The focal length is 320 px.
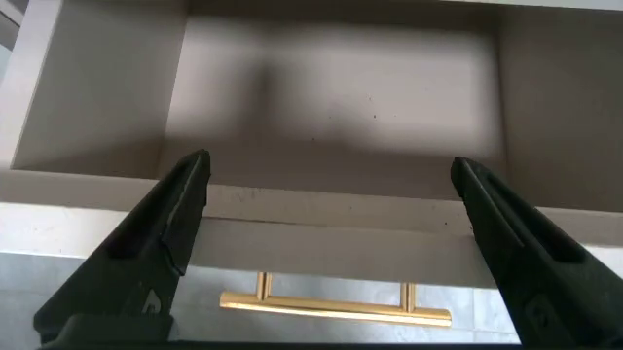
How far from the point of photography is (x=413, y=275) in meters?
0.169

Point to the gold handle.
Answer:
(332, 306)

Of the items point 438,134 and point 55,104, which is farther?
point 438,134

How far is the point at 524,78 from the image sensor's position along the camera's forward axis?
1.257 feet

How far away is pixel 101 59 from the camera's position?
0.943 feet

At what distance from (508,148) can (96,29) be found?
46.4cm

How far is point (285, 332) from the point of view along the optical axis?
2.076 feet

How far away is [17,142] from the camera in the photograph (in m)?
0.223

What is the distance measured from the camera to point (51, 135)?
24.7 cm

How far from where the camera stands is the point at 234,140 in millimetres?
402

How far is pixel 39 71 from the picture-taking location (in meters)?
0.232

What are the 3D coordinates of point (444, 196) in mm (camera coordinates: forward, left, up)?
(376, -158, -26)

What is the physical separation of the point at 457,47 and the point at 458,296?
48.0 cm

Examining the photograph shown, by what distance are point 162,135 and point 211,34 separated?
0.501 ft

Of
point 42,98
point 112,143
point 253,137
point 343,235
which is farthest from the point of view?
point 253,137

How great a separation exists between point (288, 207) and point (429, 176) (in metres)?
0.268

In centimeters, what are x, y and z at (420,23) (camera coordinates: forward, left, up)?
(43.2, -14.9, 20.6)

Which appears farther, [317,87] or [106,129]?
[317,87]
